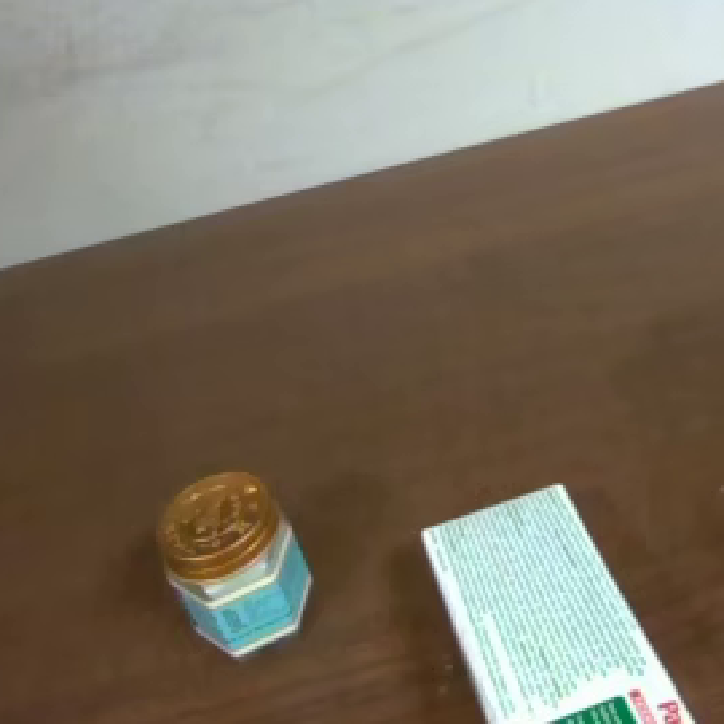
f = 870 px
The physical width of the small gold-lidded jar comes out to 4.0 cm.
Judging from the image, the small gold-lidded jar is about 5.9 cm long.
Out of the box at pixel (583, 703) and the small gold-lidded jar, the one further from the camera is the small gold-lidded jar.
